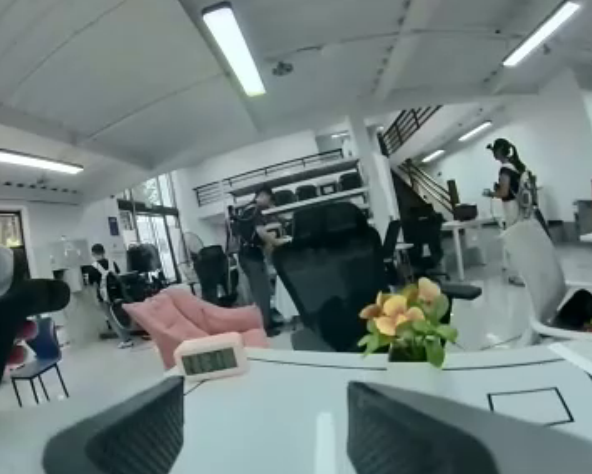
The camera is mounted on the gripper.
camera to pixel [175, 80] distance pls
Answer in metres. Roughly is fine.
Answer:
2.17 m
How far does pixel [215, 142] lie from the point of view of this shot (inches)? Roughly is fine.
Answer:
144 in
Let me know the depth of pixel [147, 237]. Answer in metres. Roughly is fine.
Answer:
4.28 m
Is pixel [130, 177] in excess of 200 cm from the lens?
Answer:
yes
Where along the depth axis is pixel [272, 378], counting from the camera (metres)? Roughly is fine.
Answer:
0.41 m
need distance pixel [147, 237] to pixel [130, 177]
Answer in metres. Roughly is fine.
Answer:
1.18 m
